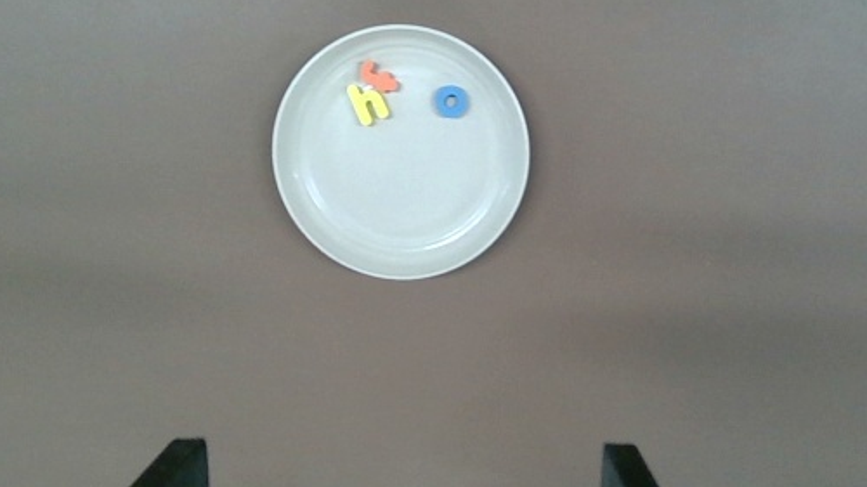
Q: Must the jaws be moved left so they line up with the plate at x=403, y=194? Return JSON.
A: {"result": true}
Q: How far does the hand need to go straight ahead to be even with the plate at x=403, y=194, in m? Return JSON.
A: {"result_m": 0.390}
